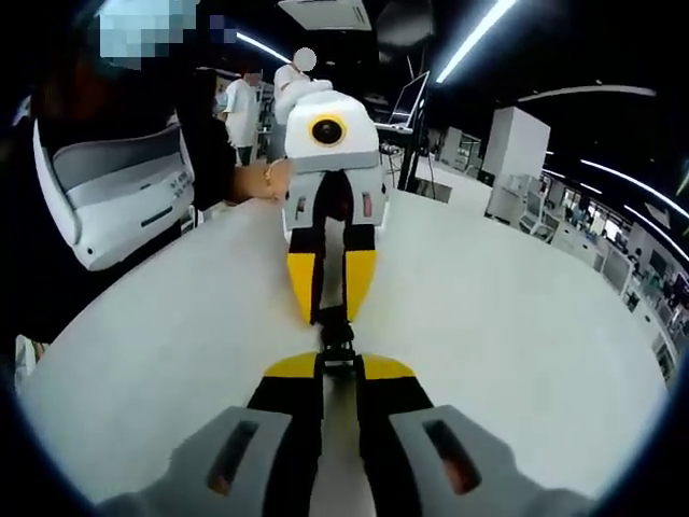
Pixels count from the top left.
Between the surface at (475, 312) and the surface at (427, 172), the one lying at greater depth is the surface at (427, 172).
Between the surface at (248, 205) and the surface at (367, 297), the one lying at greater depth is the surface at (248, 205).
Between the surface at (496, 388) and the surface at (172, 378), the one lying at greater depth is the surface at (496, 388).
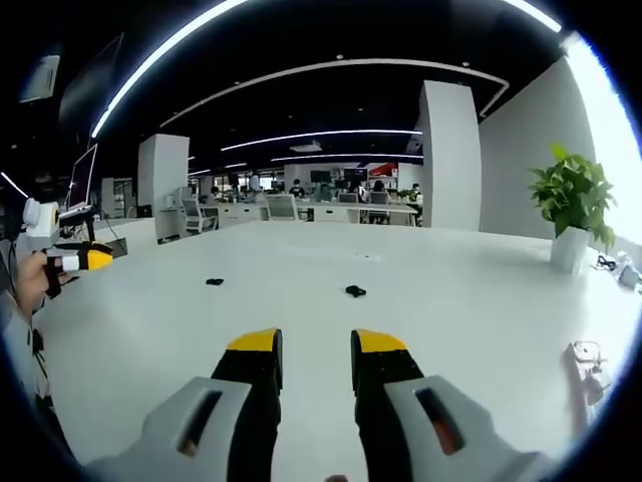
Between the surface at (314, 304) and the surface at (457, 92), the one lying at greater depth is the surface at (457, 92).
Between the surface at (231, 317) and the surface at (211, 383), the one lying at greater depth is the surface at (231, 317).
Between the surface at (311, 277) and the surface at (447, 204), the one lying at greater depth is the surface at (447, 204).
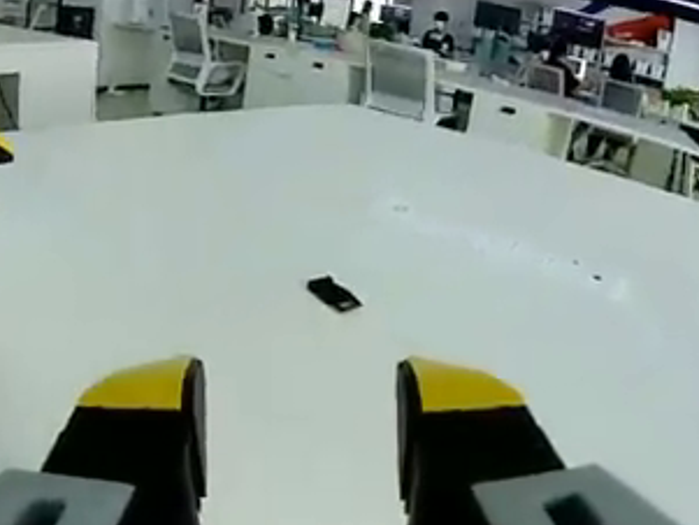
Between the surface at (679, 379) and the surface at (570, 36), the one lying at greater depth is the surface at (570, 36).
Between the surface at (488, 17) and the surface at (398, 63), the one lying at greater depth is the surface at (488, 17).
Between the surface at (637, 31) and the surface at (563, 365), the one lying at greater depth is the surface at (637, 31).
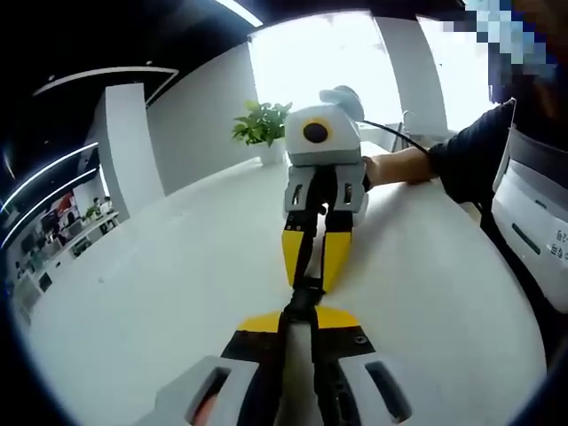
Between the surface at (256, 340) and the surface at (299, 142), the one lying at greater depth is the surface at (299, 142).
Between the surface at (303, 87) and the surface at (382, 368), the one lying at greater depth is the surface at (303, 87).
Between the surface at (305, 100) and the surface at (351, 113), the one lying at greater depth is the surface at (305, 100).
